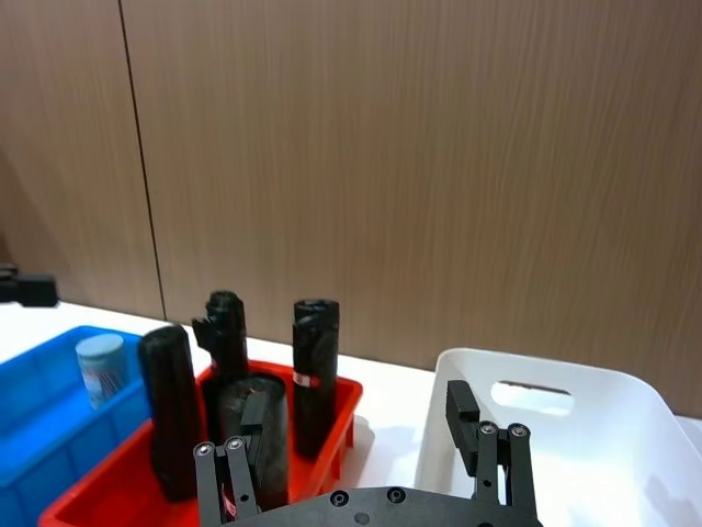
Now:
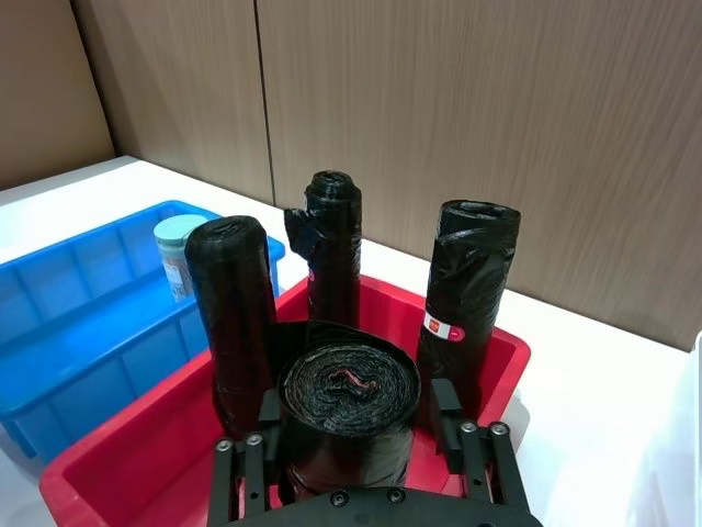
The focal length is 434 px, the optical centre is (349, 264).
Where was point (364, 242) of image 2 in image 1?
[247, 337]
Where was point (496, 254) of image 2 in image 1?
[328, 328]
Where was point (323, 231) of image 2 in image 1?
[220, 330]
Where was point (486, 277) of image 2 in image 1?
[324, 342]
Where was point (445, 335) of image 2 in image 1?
[307, 384]
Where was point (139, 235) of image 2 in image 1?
[54, 358]
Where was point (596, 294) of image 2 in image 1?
[411, 350]
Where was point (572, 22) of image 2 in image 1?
[359, 186]
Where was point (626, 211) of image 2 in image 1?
[414, 292]
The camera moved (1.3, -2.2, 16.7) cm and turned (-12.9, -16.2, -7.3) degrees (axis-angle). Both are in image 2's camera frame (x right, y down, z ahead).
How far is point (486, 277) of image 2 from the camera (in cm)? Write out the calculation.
Match in image 1: (324, 342)
Lens distortion: small
Corrected for the turn = (324, 342) rotated by (12.9, 16.2, 7.3) degrees = (444, 248)
Parallax in x = 444 - 486 = -42 px
Pixels from centre = 444 - 349 = 95 px
Depth = (focal length * move right - pixels from centre * move ahead) / parallax = (434 * 1.3 - 95 * 16.7) / (-42) = (564.2 - 1586.5) / (-42) = -1022.3 / (-42) = 24.3 cm
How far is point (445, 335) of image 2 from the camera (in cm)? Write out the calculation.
Match in image 1: (307, 384)
Lens distortion: small
Corrected for the turn = (307, 384) rotated by (12.9, 16.2, 7.3) degrees = (422, 285)
Parallax in y = 285 - 335 = -50 px
Pixels from centre = 285 - 264 = 21 px
Depth = (focal length * move down - pixels from centre * move ahead) / parallax = (434 * (-2.2) - 21 * 16.7) / (-50) = (-954.8 - 350.7) / (-50) = -1305.5 / (-50) = 26.1 cm
